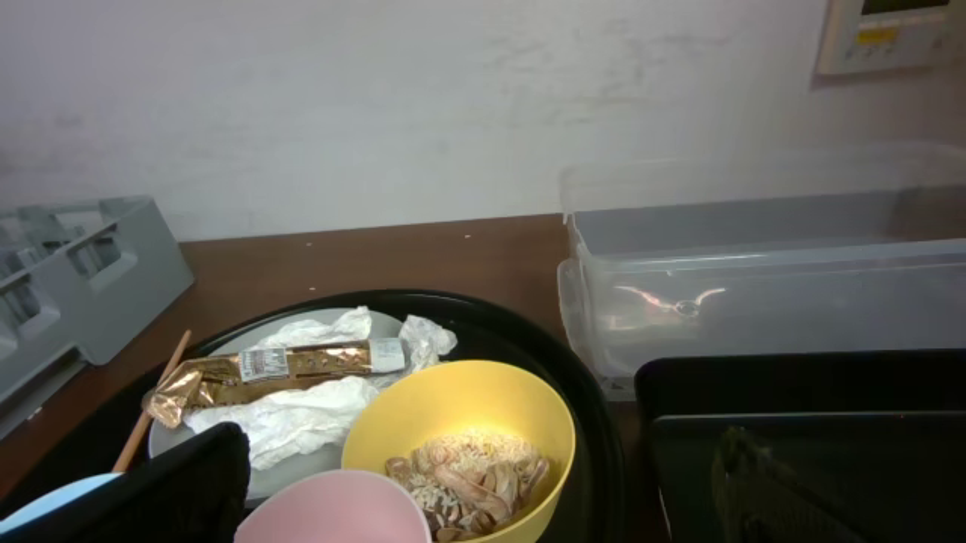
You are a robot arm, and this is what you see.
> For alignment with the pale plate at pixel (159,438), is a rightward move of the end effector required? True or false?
False
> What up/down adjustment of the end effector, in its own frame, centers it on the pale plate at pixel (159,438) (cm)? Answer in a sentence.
You'd move 16.3 cm down.
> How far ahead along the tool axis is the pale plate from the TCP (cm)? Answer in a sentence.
The pale plate is 17.2 cm ahead.
